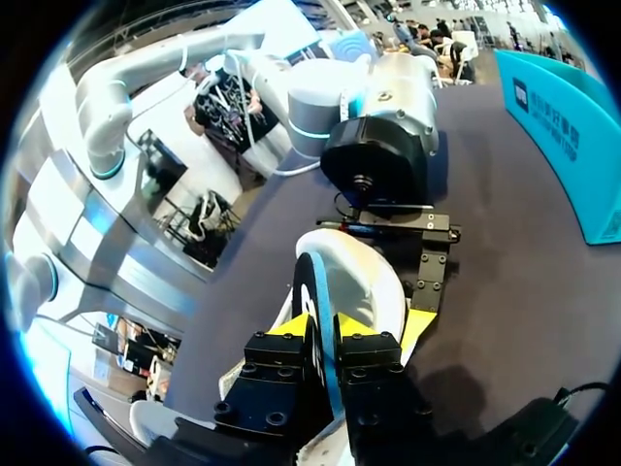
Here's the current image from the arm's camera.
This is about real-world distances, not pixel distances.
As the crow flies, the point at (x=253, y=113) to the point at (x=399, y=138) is 135.3 centimeters.
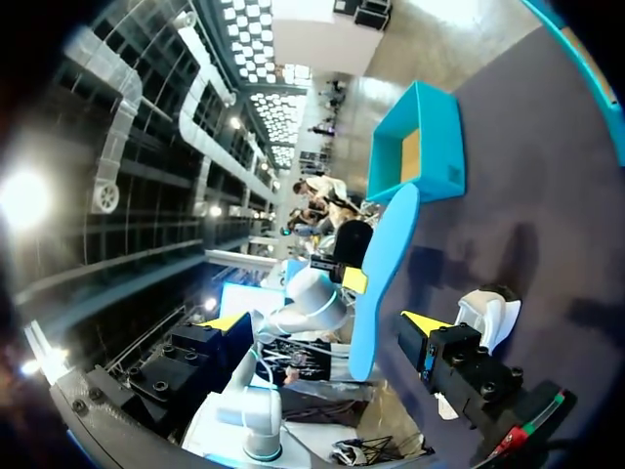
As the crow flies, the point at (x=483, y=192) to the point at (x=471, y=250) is 13.2 centimeters.
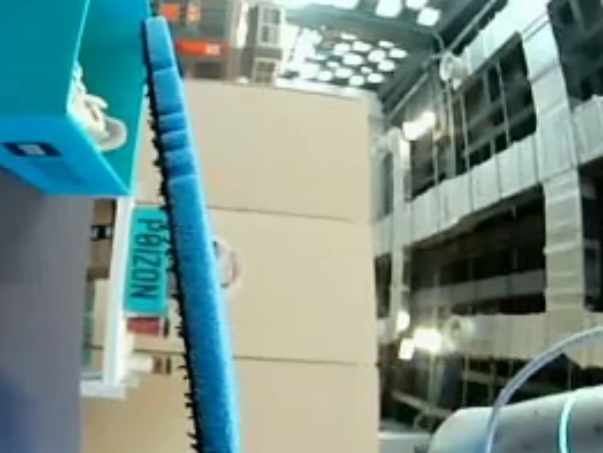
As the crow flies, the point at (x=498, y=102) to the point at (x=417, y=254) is 273.6 centimeters.
